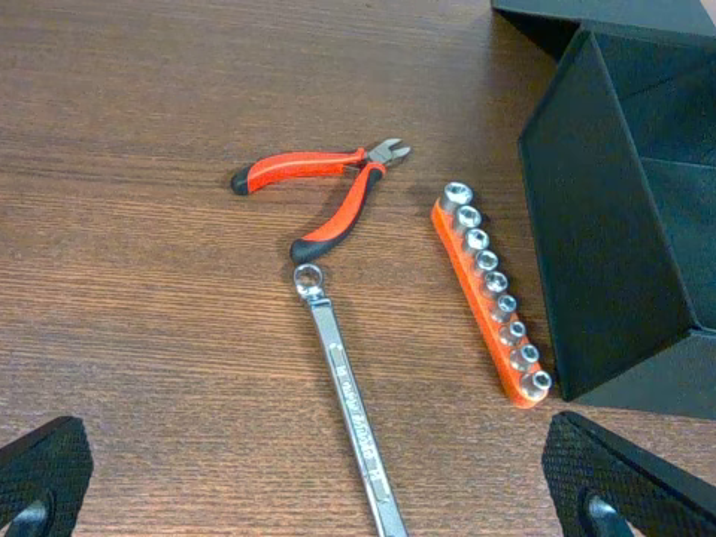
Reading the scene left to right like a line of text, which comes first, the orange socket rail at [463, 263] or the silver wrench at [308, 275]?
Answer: The silver wrench
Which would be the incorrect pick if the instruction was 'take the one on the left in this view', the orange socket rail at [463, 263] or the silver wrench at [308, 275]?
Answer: The orange socket rail
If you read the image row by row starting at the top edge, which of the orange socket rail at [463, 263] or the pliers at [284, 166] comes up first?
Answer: The pliers
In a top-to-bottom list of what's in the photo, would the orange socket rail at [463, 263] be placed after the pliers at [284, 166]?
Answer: Yes
